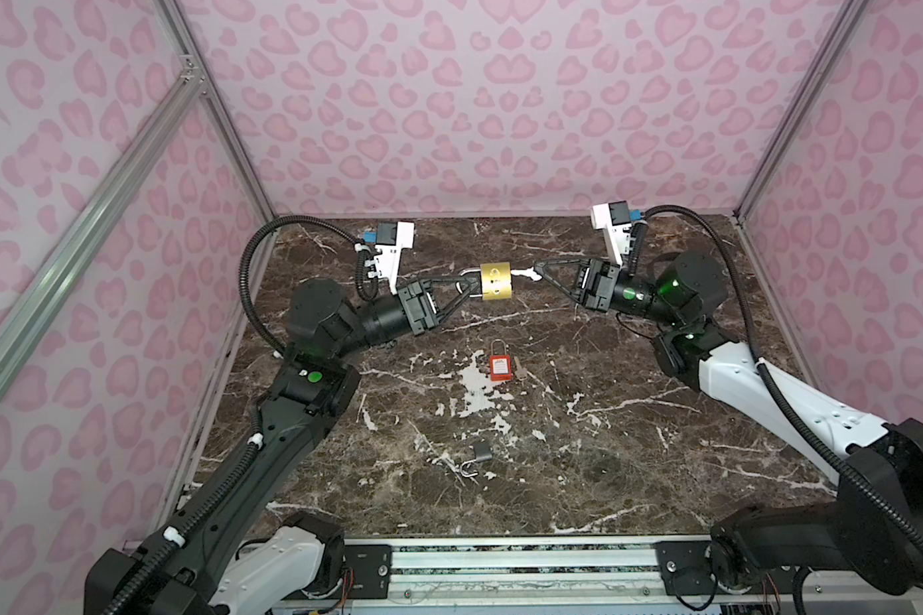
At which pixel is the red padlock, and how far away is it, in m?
(502, 367), 0.949 m
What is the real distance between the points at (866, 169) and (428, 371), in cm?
88.1
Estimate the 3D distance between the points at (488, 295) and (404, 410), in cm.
39.1
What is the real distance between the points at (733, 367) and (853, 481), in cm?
16.8
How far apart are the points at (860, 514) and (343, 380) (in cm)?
51.0
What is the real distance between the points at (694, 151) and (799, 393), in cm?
74.7
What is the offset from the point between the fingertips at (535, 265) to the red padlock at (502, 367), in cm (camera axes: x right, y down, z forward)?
-3.3, 19.9, 27.2
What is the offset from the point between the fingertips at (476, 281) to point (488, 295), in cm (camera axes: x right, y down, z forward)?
1.5, 1.8, -0.2
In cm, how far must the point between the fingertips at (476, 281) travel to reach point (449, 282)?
3.8
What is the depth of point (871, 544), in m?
0.430
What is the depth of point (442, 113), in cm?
105.8
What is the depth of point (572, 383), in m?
0.948
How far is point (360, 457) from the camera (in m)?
0.861
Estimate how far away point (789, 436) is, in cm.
50.8
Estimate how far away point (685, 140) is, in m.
1.108
